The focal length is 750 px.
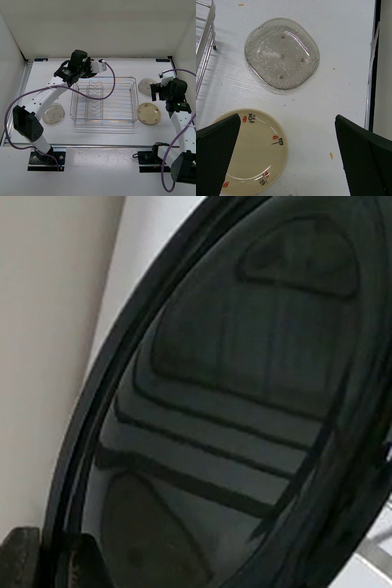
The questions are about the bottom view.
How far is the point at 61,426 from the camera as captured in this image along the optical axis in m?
0.619

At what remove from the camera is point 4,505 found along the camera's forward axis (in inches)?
24.43

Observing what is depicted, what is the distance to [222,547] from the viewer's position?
0.634 feet

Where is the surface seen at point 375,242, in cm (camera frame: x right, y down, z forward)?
(3.9, -3.3, 17.6)

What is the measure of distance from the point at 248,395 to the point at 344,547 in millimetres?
67

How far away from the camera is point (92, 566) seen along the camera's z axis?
0.116m

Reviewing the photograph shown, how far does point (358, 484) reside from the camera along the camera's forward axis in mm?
219

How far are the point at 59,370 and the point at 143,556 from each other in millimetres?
426

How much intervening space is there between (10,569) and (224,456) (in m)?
0.081

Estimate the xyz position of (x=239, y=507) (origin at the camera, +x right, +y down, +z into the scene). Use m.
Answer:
(0.011, 0.030, 0.195)

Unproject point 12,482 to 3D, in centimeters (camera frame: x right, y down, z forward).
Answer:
(-15.5, 7.7, 61.3)

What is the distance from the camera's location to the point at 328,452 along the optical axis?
20.8cm

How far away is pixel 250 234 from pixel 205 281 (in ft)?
0.041

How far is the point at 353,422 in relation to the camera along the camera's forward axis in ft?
0.686

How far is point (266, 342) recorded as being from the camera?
0.174 metres

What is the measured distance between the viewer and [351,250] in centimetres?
17.3
